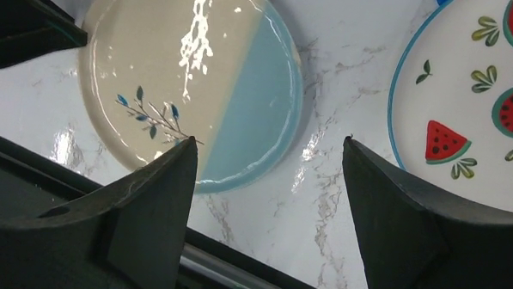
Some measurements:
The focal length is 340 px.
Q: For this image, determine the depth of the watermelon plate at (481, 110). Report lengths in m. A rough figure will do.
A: around 0.25 meters
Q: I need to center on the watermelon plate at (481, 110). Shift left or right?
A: right
